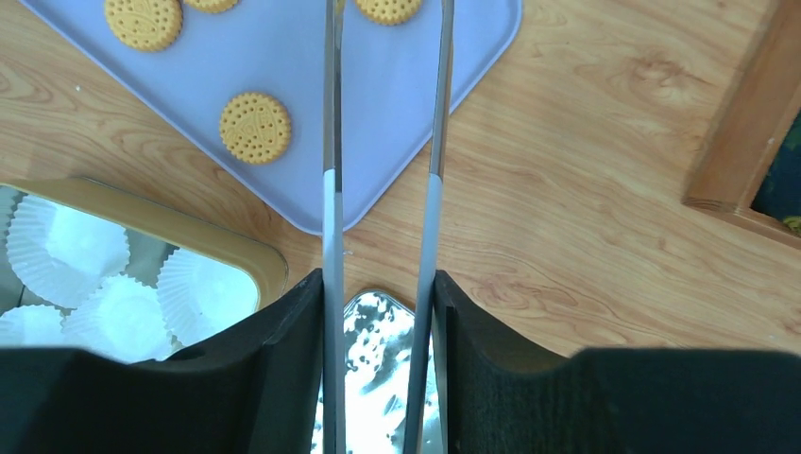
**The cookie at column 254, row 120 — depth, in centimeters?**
~27.6cm

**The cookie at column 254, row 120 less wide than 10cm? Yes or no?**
yes

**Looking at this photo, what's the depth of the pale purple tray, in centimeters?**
~27.8cm

